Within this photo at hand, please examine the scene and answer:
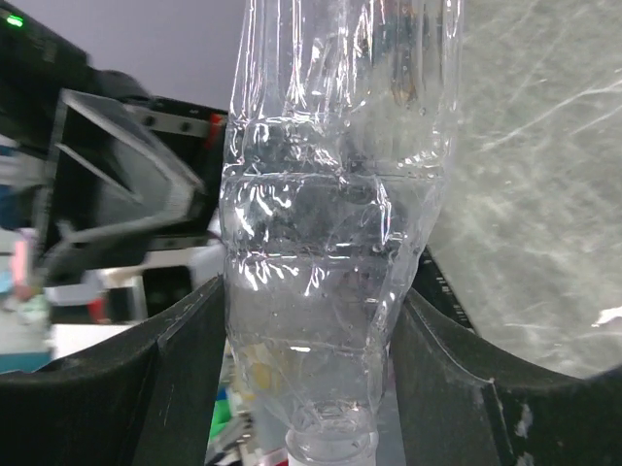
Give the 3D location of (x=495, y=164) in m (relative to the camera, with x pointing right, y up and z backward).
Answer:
(0.188, 0.070, -0.422)

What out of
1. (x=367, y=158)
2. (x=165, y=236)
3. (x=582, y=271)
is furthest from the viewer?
(x=582, y=271)

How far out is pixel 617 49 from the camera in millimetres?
337

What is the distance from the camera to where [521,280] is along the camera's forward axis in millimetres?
392

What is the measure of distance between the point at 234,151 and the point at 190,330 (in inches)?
2.39

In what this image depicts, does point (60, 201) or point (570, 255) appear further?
point (570, 255)

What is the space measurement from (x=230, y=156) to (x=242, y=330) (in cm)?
5.6

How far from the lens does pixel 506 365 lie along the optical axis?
71 mm

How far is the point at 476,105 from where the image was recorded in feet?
1.454

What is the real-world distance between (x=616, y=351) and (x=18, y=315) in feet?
10.431

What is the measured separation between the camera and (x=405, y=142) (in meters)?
0.125

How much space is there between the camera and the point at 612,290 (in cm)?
32.9

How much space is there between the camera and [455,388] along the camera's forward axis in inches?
2.52

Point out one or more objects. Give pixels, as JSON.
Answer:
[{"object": "plain clear bottle", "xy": [334, 194]}]

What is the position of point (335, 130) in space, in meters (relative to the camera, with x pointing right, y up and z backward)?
(0.007, 0.031, -0.125)

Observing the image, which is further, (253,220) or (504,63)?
(504,63)

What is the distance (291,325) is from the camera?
13.0 cm

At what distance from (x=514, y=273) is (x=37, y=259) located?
381 millimetres
